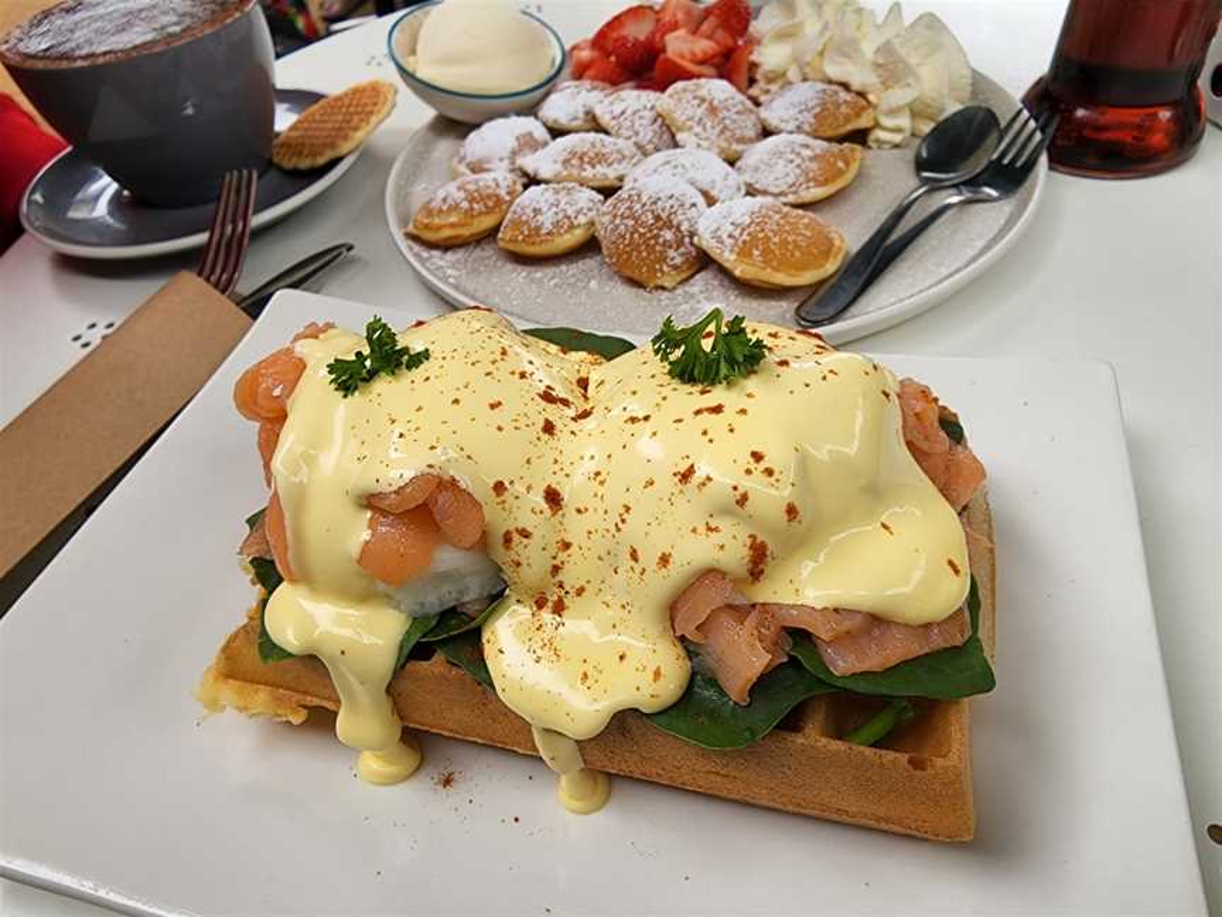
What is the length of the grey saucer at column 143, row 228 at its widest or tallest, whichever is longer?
about 5.5 in

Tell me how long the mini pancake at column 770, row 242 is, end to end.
about 2.2 in

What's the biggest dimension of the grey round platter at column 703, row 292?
about 9.2 in

